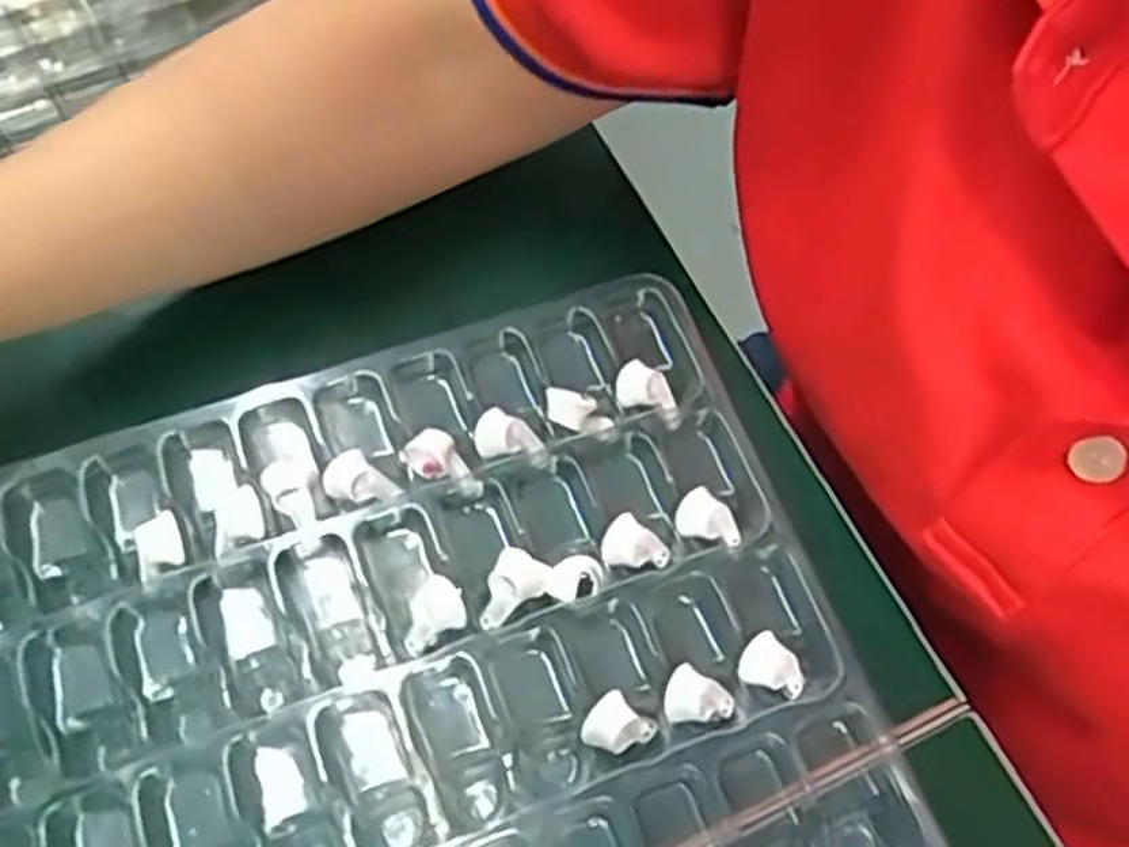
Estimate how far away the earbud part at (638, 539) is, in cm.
30.3
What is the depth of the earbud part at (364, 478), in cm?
31.4
